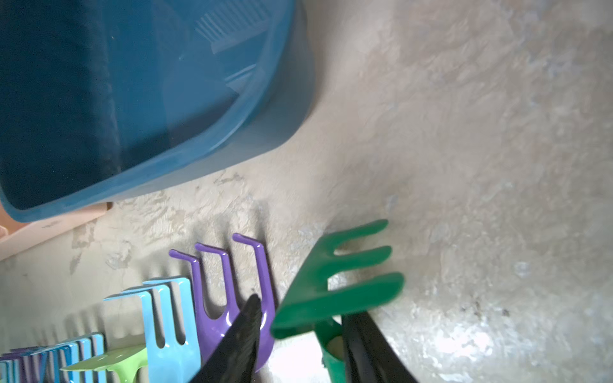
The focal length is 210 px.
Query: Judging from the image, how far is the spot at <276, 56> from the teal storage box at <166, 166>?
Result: I'd say 2.4 inches.
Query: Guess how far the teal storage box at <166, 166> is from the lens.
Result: It's 3.6 inches away.
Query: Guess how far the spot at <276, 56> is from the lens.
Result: About 2.8 inches.
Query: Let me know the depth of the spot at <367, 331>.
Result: It's about 2.9 inches away.
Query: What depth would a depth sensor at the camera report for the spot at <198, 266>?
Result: 6.9 inches from the camera.
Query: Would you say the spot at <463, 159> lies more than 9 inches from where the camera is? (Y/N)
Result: N.
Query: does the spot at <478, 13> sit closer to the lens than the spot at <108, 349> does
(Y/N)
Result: Y.
